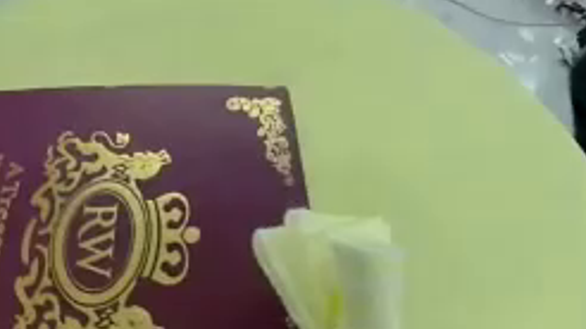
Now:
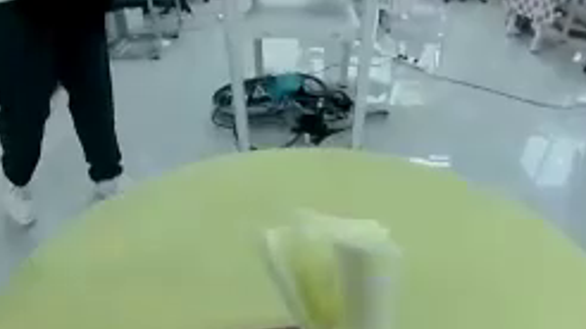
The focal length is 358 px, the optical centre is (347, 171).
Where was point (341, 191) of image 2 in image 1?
[302, 3]
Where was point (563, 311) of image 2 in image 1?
[528, 157]
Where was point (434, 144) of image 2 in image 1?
hidden
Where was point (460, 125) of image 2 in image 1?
hidden
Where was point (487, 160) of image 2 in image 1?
hidden
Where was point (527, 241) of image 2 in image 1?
[496, 88]
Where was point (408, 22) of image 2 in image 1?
out of view
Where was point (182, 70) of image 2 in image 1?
out of view
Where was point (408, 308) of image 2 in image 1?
[364, 117]
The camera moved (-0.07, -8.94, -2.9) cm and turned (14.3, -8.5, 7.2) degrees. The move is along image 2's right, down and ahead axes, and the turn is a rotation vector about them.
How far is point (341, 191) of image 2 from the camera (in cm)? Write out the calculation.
Match in image 1: (302, 3)
Lens distortion: too large to triangulate
Depth ≈ 36.8 cm
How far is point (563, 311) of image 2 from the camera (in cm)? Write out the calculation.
Match in image 1: (528, 157)
Lens distortion: too large to triangulate
Depth ≈ 27.4 cm
